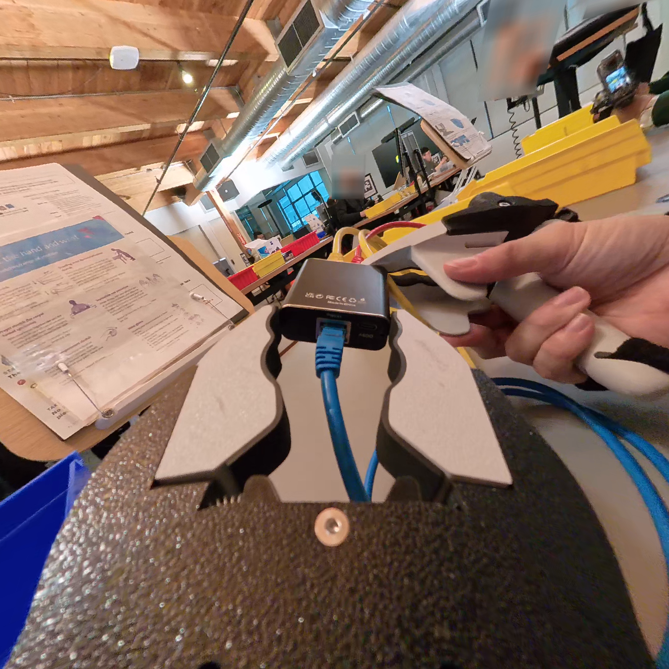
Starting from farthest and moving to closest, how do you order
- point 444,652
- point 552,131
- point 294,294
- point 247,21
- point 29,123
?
point 247,21
point 29,123
point 552,131
point 294,294
point 444,652

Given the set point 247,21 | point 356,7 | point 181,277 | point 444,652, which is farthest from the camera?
point 247,21

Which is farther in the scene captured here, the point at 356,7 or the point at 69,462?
the point at 356,7

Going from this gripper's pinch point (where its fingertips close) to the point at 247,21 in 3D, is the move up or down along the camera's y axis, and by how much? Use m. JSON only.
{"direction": "up", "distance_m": 3.865}

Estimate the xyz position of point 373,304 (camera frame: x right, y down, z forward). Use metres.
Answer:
(0.019, -0.015, 0.134)

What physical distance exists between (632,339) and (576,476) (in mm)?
79

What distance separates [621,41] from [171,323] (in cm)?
541.7

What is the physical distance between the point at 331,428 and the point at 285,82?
4877 mm

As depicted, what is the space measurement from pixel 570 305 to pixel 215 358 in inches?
6.56

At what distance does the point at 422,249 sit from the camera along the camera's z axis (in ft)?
0.548

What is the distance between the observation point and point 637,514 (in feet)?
0.427

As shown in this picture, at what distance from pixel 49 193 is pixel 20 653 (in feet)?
2.157

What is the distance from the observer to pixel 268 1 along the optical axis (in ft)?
11.270

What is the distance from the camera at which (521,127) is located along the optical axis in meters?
4.715

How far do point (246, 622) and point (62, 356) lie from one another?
44.7 centimetres

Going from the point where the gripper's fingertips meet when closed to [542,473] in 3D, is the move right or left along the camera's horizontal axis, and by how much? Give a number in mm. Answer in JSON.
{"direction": "right", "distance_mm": 46}

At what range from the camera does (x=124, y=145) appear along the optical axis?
4657 millimetres

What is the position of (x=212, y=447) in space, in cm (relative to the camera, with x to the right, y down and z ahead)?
(-2.9, 2.7, 6.6)

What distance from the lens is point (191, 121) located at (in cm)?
382.7

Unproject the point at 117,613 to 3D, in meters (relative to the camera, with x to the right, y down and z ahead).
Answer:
(-0.031, 0.040, 0.040)

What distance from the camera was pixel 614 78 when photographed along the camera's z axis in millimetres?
661

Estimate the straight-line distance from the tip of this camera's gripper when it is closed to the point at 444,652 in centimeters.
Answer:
11.9

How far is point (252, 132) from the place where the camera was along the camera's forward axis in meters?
4.548

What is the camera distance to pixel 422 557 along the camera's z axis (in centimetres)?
4.5

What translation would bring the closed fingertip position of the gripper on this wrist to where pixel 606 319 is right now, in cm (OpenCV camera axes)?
(14.8, 0.3, 0.9)

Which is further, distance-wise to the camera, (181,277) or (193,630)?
(181,277)

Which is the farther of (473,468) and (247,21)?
(247,21)
